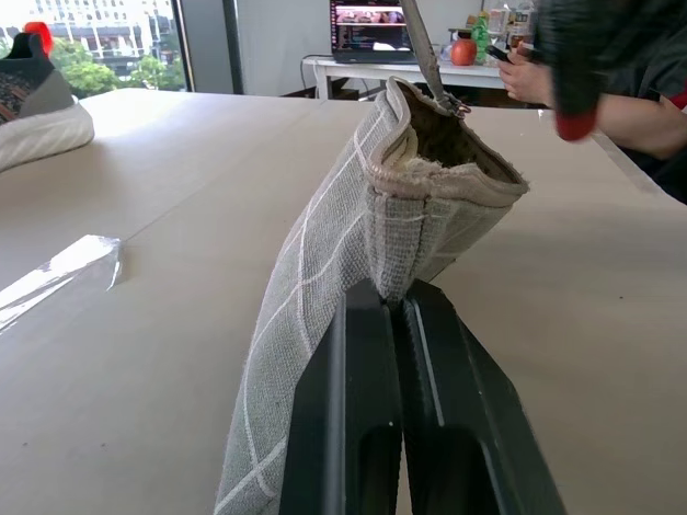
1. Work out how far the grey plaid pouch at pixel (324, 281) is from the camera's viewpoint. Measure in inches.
4.4 inches
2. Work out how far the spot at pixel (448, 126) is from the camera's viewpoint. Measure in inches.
4.7 inches
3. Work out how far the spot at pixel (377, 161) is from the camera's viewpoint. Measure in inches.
3.1 inches
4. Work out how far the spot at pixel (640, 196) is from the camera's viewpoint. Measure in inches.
13.7 inches
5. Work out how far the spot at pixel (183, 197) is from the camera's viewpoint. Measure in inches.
13.5 inches
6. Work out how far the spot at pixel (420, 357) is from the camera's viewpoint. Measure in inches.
2.6 inches
